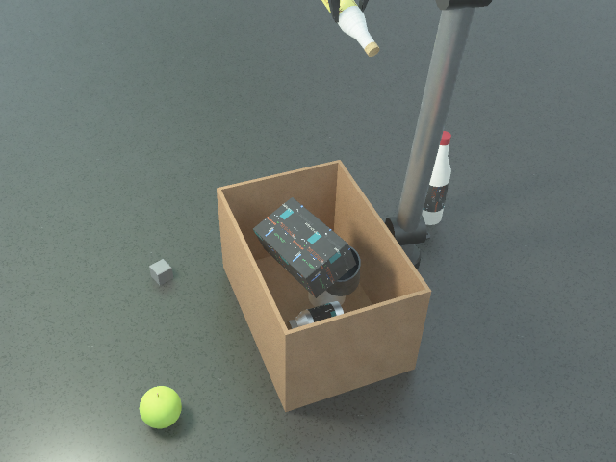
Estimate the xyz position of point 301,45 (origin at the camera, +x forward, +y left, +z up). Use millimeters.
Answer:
(2198, 20, 582)

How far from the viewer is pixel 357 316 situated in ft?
3.713

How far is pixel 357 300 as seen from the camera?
143.2 cm

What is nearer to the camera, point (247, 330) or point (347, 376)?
point (347, 376)

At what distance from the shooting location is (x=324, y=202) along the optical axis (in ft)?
4.835

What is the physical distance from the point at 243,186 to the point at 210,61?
2.912 ft

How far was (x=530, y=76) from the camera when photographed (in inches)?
82.42

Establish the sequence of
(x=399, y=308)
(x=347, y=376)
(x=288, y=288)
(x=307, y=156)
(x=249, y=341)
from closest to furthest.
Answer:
(x=399, y=308) < (x=347, y=376) < (x=249, y=341) < (x=288, y=288) < (x=307, y=156)

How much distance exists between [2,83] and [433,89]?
139.2 centimetres

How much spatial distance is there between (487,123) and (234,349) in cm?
99.7

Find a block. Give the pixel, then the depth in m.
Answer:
[161,271], 1.437 m

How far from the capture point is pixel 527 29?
2310 mm

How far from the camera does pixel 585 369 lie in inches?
52.15

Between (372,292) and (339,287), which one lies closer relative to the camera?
(339,287)

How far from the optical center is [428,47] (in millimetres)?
2207

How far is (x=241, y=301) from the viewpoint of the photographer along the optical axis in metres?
1.394

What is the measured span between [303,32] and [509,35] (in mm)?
671

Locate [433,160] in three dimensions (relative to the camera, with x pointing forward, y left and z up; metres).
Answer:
(1.271, -0.228, 0.129)
